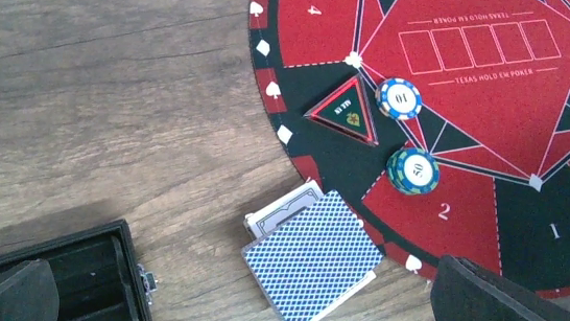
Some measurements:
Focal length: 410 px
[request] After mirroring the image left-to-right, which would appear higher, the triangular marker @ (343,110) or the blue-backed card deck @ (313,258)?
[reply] The triangular marker.
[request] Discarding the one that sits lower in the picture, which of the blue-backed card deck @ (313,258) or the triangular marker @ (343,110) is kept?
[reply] The triangular marker.
